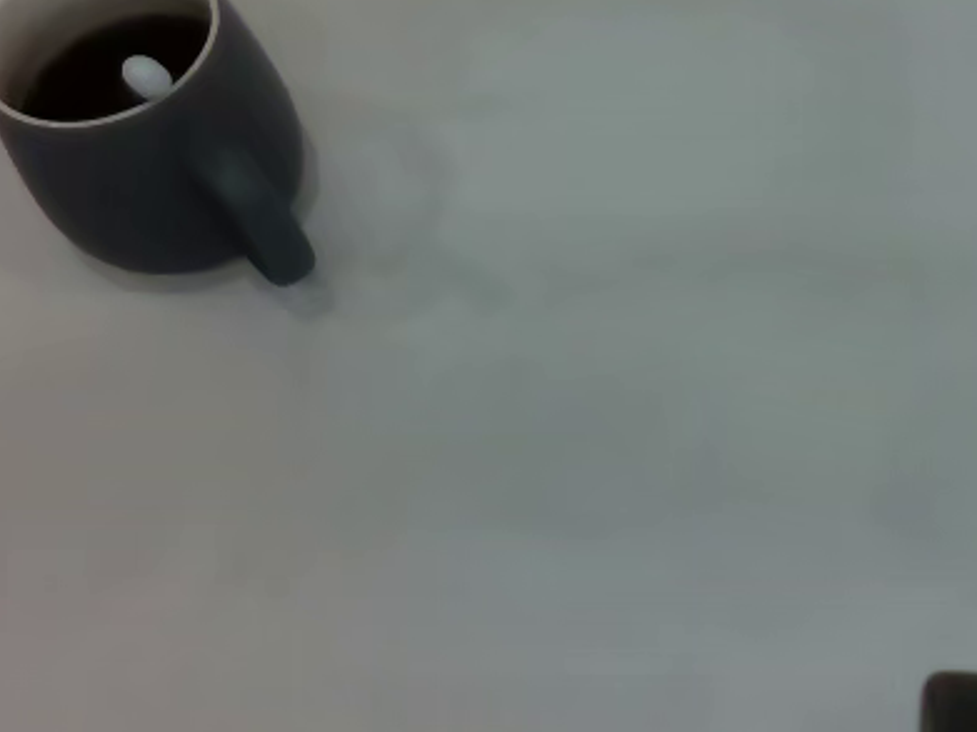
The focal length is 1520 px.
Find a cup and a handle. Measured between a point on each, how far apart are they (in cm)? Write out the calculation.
Cup: at (173, 186), depth ≈ 51.8 cm
Handle: at (231, 176), depth ≈ 51.1 cm
Difference in the image plane ≈ 2.2 cm
Depth difference = 51.8 - 51.1 = 0.7 cm
Straight-line distance = √(difference in the image plane² + depth difference²) = √(2.2² + 0.7²) = 2.3 cm
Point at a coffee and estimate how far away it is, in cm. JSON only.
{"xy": [81, 86], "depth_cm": 53.2}
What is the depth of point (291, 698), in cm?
47.4
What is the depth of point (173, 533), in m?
0.502
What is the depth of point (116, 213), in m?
0.521
